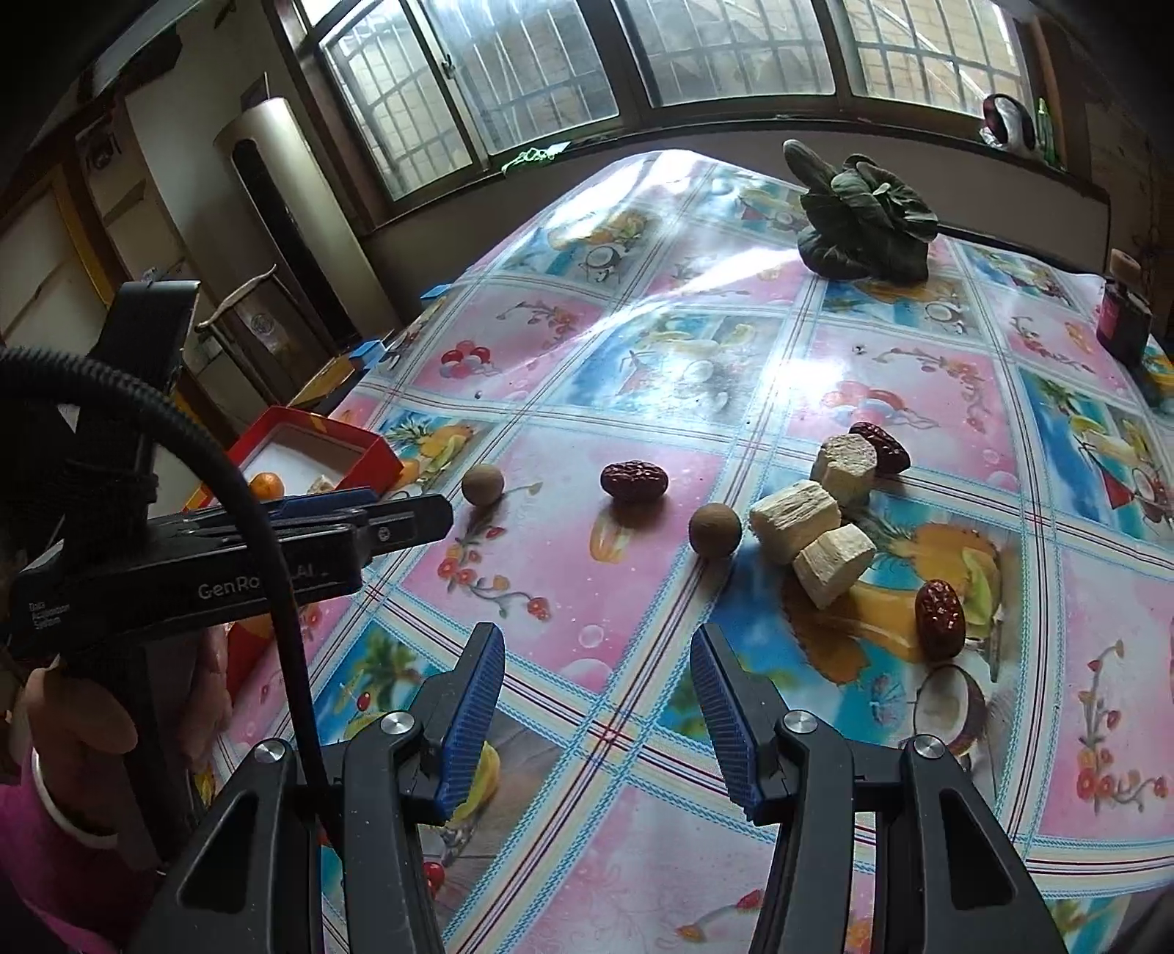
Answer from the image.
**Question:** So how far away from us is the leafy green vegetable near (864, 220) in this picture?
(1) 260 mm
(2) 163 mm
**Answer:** (1)

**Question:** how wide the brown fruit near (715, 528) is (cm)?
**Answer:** 2.1 cm

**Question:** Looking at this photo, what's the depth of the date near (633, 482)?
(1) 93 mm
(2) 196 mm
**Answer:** (2)

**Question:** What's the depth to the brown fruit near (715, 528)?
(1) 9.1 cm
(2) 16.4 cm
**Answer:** (2)

